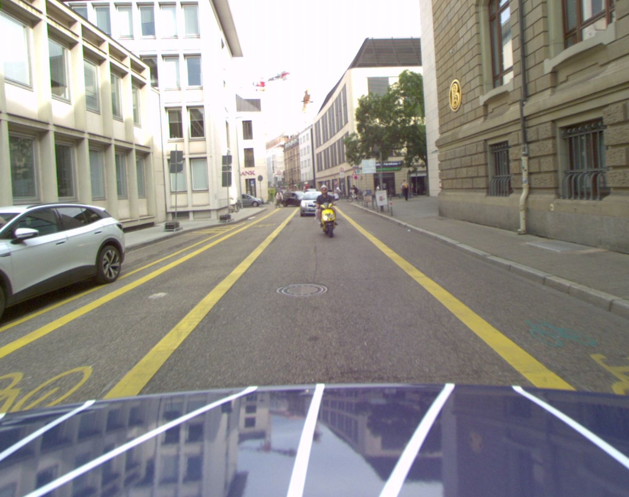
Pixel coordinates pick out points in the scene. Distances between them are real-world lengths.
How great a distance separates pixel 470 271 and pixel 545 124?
4.24m

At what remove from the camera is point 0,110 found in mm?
10600

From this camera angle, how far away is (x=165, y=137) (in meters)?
22.8

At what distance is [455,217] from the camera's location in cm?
1484

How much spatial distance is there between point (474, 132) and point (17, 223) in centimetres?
1213

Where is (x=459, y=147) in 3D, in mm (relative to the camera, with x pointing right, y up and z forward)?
(5415, 3813, 13851)

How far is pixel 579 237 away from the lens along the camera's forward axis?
790 centimetres

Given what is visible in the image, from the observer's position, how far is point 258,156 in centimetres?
5003

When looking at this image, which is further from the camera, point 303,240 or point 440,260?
point 303,240

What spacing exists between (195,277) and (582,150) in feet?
29.4

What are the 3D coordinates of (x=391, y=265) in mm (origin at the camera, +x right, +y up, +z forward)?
(1646, -320, 8287)

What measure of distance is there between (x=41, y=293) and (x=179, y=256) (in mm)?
5402

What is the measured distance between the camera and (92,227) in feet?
24.2

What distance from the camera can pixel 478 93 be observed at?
11837 mm

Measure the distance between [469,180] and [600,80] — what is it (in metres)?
6.48

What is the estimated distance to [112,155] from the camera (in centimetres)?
1646

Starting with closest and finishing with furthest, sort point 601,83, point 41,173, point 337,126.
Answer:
point 601,83 < point 41,173 < point 337,126

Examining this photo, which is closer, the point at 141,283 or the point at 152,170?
the point at 141,283

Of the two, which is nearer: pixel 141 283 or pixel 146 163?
pixel 141 283

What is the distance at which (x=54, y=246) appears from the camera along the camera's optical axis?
20.5 feet

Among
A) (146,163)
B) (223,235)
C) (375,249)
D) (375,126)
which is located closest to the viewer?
(375,249)

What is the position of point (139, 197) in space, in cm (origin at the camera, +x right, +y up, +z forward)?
(-881, 263, 1919)

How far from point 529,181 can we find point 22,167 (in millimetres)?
15562
